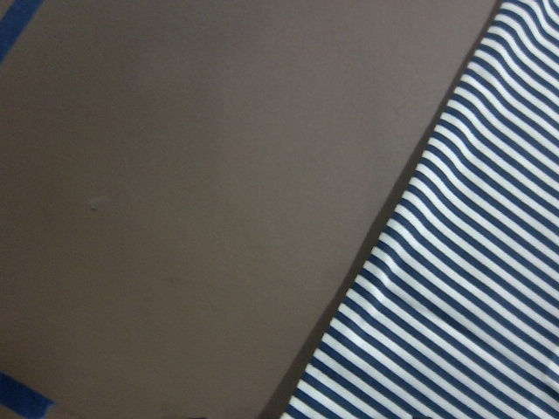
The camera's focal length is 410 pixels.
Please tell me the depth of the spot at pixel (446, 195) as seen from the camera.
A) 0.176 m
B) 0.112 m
A
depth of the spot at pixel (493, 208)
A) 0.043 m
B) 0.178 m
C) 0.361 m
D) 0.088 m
B
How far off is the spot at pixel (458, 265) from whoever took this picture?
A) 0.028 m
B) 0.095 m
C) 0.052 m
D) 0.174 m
D
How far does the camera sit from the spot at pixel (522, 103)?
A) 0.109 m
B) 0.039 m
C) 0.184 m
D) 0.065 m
C
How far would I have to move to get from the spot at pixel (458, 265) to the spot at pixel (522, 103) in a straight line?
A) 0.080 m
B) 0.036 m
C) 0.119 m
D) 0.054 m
A
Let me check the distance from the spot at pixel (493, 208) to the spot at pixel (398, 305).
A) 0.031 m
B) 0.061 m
B
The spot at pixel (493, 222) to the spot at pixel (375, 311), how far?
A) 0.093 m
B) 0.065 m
B
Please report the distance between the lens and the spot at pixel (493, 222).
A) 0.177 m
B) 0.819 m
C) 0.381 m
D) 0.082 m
A
